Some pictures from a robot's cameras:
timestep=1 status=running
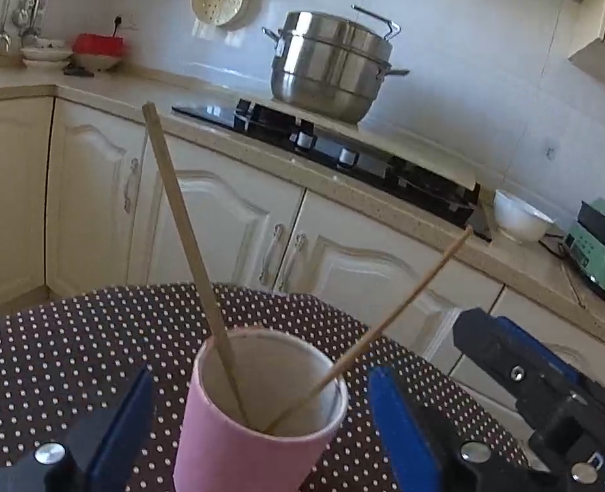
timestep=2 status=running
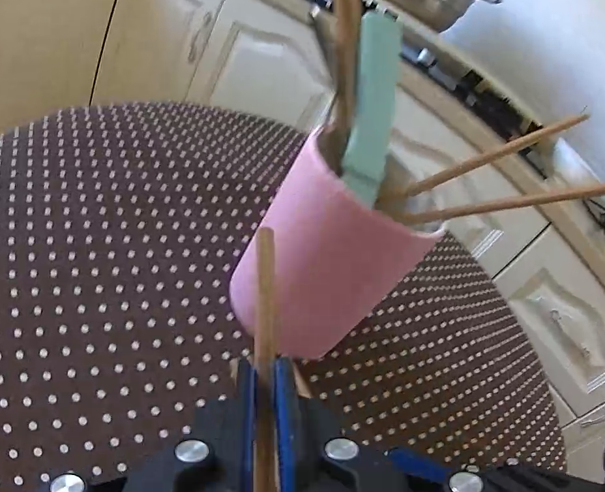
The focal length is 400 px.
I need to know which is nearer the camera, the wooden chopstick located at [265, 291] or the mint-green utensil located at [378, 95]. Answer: the wooden chopstick
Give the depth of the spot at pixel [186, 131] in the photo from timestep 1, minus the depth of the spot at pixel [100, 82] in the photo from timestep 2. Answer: -0.298 meters
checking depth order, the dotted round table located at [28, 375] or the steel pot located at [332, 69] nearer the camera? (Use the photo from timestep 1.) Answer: the dotted round table
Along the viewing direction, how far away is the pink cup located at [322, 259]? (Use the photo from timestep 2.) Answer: 0.186 meters
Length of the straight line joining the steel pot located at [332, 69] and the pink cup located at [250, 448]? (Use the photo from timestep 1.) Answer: 0.894 meters
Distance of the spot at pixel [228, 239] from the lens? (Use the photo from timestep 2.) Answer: 0.276 meters
